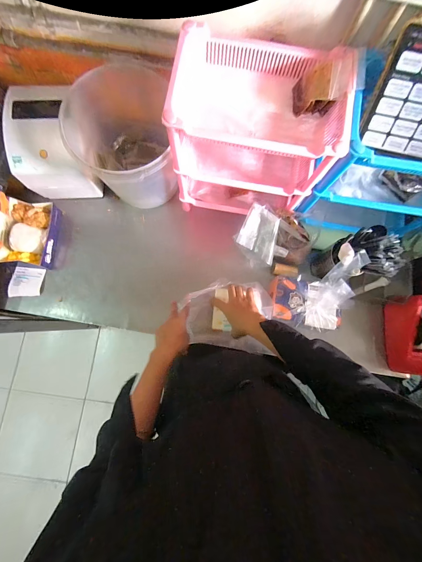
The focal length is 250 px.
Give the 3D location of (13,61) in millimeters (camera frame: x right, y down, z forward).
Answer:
(-469, -523, 587)

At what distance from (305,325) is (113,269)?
0.55 metres

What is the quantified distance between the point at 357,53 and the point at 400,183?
29.5cm

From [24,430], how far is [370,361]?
2176mm

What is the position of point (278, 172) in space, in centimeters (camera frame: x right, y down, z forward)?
(16.1, -26.0, 59.2)

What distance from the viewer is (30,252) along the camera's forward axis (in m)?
0.66

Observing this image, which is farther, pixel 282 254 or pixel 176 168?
pixel 282 254

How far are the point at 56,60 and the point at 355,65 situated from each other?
0.62 meters

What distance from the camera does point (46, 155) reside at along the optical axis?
0.57 meters

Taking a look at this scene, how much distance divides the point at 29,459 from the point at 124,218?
6.515ft

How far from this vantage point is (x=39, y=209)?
665mm

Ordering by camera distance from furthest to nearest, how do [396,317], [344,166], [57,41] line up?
1. [396,317]
2. [57,41]
3. [344,166]

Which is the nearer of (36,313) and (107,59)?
(107,59)

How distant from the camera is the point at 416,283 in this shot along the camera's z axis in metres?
0.71

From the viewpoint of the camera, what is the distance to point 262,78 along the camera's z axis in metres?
0.47

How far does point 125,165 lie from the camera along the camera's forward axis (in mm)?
693

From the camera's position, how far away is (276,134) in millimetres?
456

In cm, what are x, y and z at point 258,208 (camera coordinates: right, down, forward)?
(11.4, -17.4, 59.2)

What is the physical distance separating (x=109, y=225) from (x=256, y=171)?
43.7 cm

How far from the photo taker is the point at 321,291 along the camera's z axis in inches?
23.45

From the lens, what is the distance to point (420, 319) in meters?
0.60

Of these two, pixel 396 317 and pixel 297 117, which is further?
pixel 396 317

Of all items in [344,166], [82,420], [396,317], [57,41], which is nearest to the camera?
[344,166]
